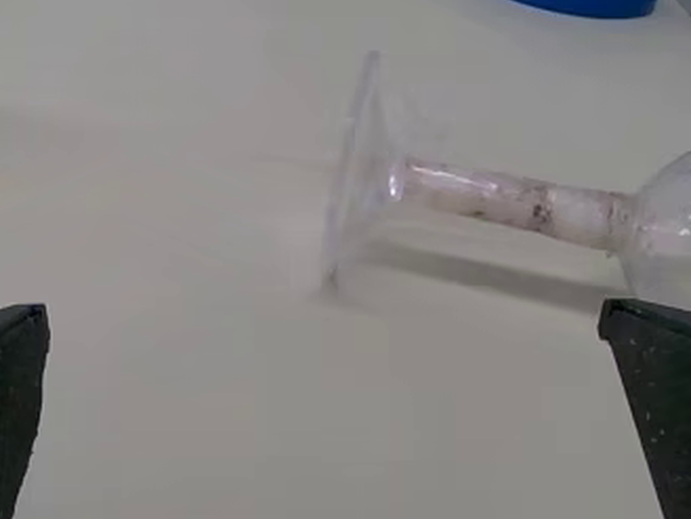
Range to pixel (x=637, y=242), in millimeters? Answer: roughly 248 millimeters
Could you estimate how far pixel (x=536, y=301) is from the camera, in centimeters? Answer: roughly 25.0 centimeters
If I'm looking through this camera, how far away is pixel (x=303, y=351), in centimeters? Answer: roughly 22.1 centimeters
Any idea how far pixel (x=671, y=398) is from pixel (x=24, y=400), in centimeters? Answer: roughly 7.1 centimeters
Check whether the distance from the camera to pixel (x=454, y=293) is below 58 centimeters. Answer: yes
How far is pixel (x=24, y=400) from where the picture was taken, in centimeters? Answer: roughly 9.0 centimeters
